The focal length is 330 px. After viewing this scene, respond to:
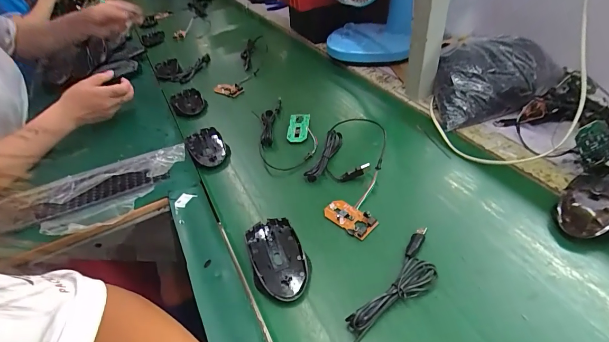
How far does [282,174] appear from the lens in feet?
1.691

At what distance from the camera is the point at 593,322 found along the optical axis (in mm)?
313

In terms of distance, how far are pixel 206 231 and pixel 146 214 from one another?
0.370 ft

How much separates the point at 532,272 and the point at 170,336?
0.371m

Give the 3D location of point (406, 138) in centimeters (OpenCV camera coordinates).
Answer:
(17.9, -5.8, 58.0)

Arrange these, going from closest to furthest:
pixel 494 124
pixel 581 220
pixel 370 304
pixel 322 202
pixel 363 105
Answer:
1. pixel 370 304
2. pixel 581 220
3. pixel 322 202
4. pixel 494 124
5. pixel 363 105

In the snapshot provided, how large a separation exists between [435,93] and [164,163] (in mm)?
494

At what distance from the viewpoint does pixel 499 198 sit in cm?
43.8

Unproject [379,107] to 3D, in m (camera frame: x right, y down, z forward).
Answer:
(0.150, -0.128, 0.664)

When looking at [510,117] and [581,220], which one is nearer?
[581,220]

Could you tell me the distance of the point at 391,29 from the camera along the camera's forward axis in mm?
865

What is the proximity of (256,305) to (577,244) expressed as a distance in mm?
374

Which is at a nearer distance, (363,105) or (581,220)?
(581,220)

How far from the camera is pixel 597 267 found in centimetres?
36.3

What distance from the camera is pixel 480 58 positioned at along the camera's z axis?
1.863 feet

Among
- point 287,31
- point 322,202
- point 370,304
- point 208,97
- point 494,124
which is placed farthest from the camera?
point 287,31

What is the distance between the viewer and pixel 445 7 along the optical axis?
52.5cm

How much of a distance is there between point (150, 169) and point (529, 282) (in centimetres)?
53.1

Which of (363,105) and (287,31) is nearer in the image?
(363,105)

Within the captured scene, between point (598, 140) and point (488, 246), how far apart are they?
196 mm

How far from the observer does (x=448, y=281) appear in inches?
13.92

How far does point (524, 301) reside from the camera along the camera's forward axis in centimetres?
33.5

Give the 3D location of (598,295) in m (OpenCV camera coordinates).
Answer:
(0.293, 0.125, 0.331)
